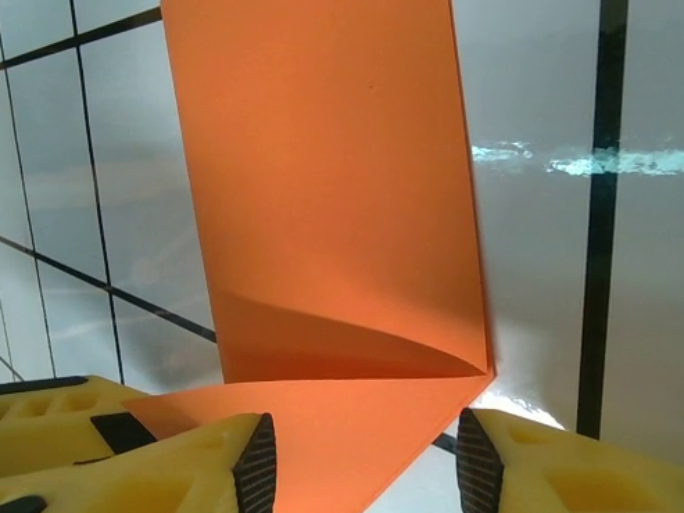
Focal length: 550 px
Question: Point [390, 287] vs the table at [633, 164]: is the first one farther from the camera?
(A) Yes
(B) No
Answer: A

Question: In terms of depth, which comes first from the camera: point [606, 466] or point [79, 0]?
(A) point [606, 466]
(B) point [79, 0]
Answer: A

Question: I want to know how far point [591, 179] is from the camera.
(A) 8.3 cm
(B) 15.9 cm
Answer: A

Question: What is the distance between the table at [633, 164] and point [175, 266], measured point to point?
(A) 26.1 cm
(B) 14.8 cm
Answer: B

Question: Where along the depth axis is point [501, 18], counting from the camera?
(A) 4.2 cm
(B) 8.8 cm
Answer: B

